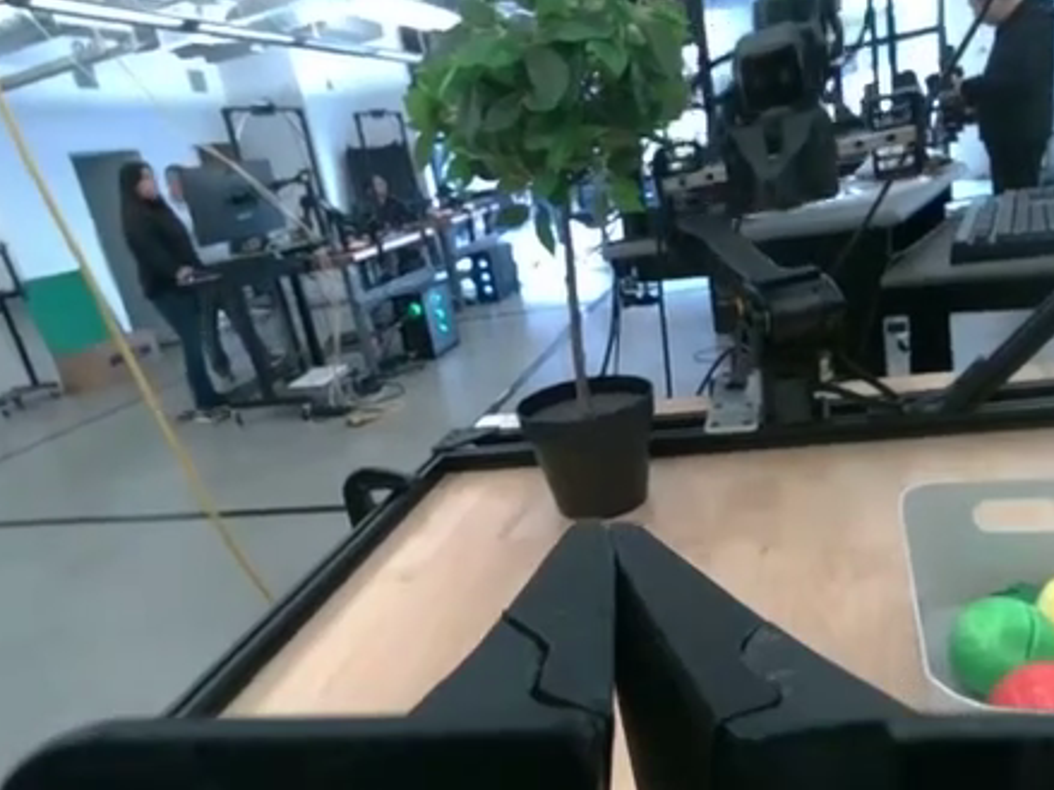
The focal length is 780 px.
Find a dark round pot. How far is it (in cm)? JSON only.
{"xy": [594, 445], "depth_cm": 63.2}
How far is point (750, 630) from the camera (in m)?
0.07
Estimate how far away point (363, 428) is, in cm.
404.9
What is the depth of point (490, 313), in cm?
581.1
